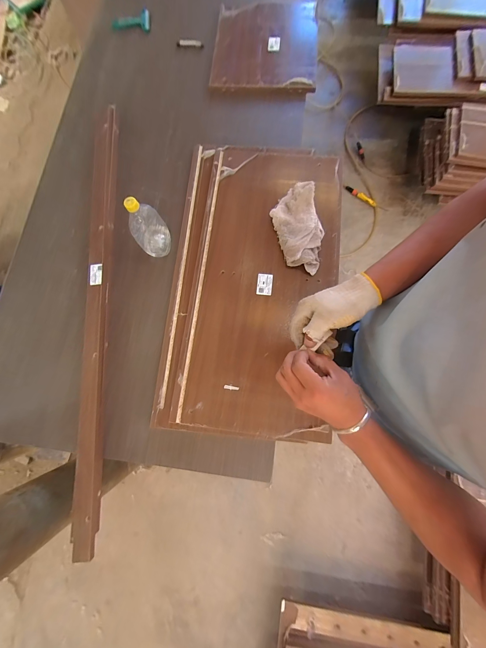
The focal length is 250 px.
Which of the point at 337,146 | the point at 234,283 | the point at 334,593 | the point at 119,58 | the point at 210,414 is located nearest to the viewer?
the point at 210,414

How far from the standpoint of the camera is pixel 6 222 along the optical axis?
57.65 inches

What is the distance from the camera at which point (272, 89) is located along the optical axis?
83.3 cm

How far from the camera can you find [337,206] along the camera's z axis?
2.444ft

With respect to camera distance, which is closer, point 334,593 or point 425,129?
point 334,593

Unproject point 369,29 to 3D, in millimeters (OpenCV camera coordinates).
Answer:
(883, -2054, 1758)

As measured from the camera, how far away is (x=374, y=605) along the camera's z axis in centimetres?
104.3

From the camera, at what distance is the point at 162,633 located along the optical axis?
3.483ft

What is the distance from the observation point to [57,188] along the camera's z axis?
2.489 ft

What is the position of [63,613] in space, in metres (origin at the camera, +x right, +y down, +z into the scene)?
(-0.772, 1.248, 1.087)

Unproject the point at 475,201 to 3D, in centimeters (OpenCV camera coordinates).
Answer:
(30.4, -16.0, 33.0)

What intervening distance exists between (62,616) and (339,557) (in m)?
1.22

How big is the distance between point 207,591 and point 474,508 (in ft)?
4.25

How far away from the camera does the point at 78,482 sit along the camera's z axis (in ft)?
1.93

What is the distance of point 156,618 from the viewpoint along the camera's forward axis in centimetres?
107.8

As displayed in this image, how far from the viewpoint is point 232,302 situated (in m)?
0.68

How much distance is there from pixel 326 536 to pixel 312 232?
1.29 meters

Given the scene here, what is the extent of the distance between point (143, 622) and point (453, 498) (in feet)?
4.82

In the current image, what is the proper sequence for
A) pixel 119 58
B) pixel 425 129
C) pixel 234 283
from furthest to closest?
pixel 425 129
pixel 119 58
pixel 234 283

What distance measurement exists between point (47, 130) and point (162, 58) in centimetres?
103.7

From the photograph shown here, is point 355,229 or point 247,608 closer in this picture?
point 247,608

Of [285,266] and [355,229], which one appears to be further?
[355,229]

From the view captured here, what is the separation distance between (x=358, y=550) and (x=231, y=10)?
2134mm
